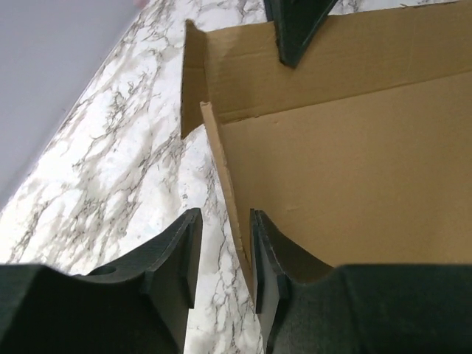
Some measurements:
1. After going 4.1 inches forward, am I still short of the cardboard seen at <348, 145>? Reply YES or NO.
NO
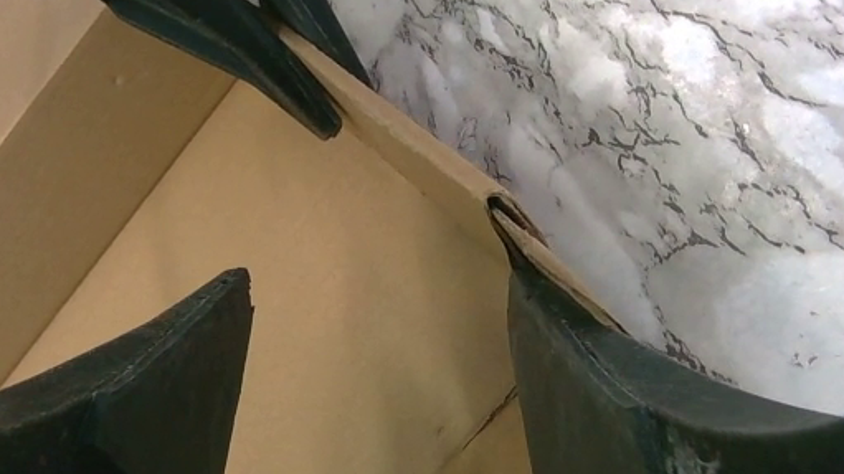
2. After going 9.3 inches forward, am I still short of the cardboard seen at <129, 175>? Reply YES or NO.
NO
